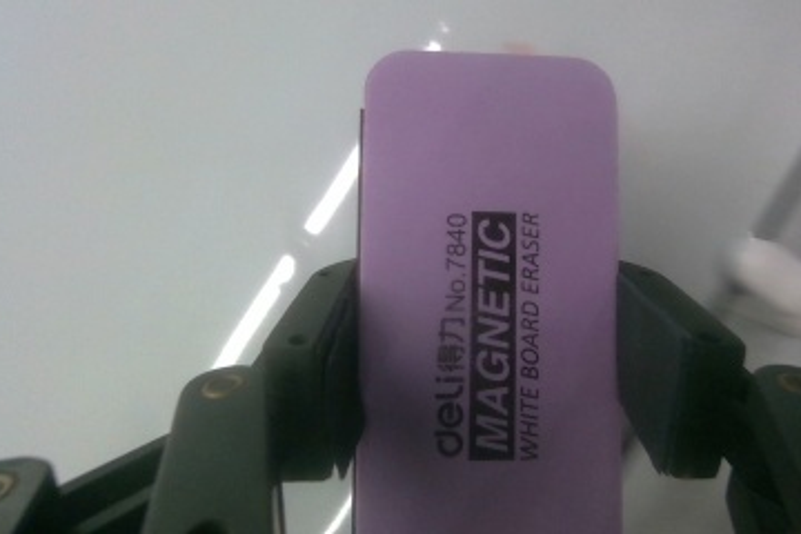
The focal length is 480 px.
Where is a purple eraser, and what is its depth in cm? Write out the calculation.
Location: (490, 446)
Edges: (361, 293), (612, 293)
Apparent size = 612 - 361 = 251 px
True size ≈ 4.4 cm
Depth = focal length · true size / apparent size = 480 · 4.4 / 251 = 8.4 cm
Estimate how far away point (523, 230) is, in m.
0.085
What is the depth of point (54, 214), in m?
0.170
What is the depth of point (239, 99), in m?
0.172
